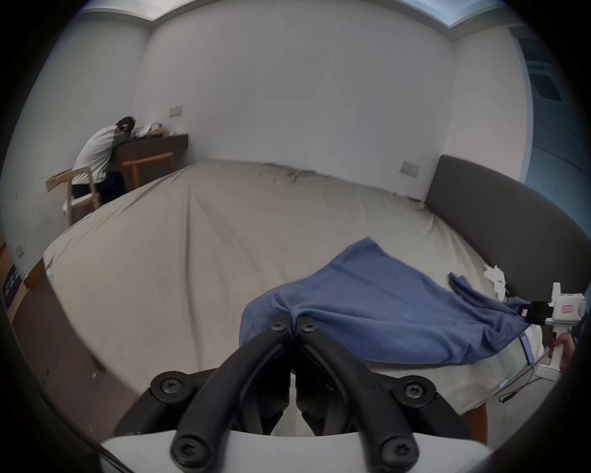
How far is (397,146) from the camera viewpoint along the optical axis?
3.744 feet

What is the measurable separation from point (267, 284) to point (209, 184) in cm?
69.2

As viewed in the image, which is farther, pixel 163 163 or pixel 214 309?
pixel 163 163

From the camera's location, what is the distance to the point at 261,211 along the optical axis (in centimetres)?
61.7

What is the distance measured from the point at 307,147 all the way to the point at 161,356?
144.1cm

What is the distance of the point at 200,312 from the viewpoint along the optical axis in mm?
260

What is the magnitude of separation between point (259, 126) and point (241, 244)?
3.949 ft

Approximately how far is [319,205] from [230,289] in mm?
543

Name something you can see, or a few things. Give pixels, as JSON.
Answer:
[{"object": "blue shirt", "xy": [378, 304]}]

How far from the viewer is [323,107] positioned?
108.3 centimetres

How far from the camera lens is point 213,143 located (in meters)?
1.312

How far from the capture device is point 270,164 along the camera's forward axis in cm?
134.4

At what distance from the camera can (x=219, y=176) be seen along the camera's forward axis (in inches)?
36.59

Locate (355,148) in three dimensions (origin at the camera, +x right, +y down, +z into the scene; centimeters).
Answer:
(47.3, -70.1, 121.5)

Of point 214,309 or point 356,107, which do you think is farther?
point 356,107

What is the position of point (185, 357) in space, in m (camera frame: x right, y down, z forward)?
(-0.165, 0.180, 0.186)

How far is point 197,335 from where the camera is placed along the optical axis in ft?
0.734

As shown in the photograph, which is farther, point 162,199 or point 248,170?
point 248,170
